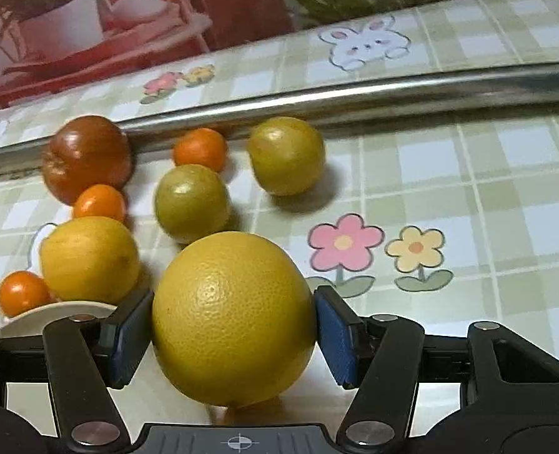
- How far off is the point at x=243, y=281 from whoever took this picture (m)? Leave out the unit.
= 0.123
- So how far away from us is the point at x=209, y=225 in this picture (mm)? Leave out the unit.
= 266
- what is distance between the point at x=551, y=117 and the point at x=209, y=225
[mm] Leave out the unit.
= 227
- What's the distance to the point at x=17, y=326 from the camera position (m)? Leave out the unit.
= 0.243
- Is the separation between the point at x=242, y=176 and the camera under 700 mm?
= Yep.
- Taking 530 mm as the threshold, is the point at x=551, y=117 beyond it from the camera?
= Nope.
